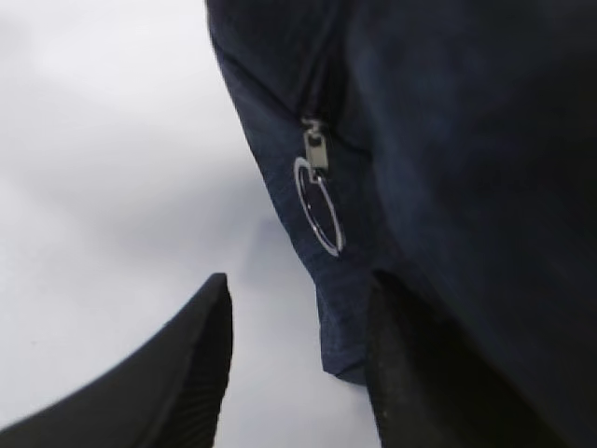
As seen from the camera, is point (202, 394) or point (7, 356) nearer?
point (202, 394)

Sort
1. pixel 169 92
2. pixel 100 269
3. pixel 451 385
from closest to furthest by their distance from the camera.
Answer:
pixel 451 385 → pixel 100 269 → pixel 169 92

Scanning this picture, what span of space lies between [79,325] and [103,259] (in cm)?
2.8

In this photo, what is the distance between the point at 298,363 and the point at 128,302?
0.07 m

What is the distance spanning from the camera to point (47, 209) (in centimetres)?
21.0

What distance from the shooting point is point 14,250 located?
0.20 m

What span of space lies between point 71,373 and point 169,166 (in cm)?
9.6

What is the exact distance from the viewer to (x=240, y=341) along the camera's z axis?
0.17 m

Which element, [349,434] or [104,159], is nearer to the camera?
[349,434]

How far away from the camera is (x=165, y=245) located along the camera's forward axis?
0.20 m

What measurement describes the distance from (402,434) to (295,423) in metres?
0.09

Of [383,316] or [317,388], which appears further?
[317,388]

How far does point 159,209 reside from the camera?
0.676 feet

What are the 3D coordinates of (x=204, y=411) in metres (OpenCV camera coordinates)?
(-0.018, 0.039, 0.089)

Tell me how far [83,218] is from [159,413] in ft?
0.54

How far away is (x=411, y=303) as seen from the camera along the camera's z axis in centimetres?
9.9

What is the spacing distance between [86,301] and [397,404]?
0.475 feet

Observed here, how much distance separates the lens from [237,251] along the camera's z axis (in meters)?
0.19

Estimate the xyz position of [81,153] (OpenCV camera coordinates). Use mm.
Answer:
(-107, -26, 225)

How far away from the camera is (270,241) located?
19.5 cm

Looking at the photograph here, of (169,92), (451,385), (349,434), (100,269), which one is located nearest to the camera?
(451,385)

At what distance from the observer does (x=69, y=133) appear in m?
0.23

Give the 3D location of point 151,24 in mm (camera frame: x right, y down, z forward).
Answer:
(-88, -107, 271)
